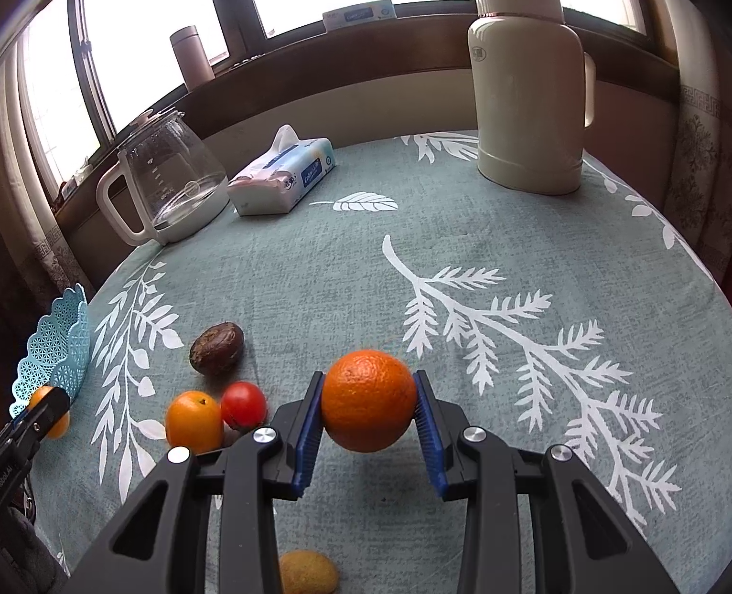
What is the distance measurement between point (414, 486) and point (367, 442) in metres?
0.042

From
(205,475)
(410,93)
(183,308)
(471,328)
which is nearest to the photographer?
(205,475)

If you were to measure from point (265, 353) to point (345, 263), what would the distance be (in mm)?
89

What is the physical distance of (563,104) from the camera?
179 mm

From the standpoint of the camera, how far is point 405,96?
1.425 ft

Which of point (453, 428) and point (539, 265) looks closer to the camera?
point (453, 428)

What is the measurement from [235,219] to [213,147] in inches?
12.07

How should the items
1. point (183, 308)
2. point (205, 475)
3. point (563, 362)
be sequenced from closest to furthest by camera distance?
point (205, 475) → point (563, 362) → point (183, 308)

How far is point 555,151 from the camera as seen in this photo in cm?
21.4

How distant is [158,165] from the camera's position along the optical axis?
31.3 cm

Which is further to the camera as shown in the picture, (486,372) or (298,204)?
(298,204)

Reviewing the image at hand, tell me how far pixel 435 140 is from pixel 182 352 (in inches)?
15.77

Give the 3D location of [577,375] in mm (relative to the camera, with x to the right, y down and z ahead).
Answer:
(111, 40, 121)

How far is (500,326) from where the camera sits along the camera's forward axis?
6.08 inches

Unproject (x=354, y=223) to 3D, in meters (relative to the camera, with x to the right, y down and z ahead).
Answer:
(-0.010, -0.065, 0.257)

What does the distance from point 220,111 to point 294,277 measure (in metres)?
0.484

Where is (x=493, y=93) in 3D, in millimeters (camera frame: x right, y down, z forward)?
(120, -195, 211)

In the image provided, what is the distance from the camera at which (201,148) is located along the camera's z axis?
0.351m

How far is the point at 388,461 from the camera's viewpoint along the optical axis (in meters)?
0.120

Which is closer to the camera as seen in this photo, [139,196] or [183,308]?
[183,308]

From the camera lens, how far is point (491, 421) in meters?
0.120

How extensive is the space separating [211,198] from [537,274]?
0.422 metres

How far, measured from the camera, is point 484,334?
0.505 ft
